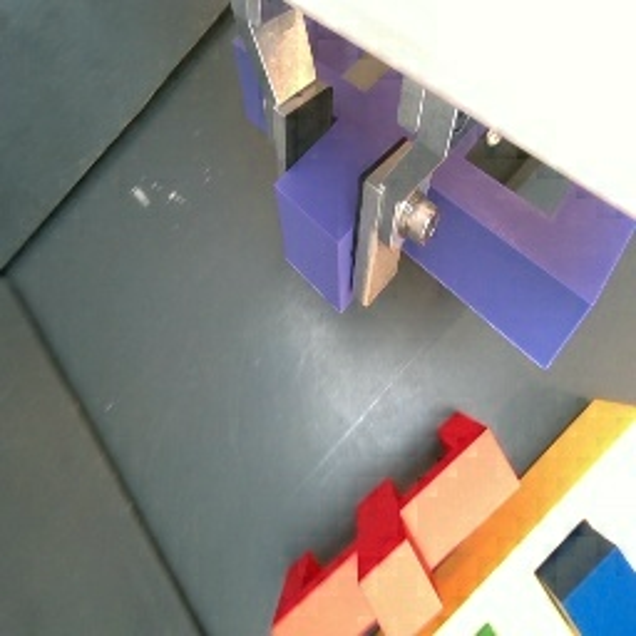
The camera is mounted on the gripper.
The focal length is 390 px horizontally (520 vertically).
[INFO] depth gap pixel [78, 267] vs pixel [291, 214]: 18.2 centimetres
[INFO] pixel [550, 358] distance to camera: 12.2 centimetres
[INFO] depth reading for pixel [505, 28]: 6.2 centimetres
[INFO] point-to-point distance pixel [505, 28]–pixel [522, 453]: 27.6 centimetres
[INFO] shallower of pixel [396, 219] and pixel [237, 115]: pixel [396, 219]
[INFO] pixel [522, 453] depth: 28.4 centimetres
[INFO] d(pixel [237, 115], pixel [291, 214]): 20.9 centimetres
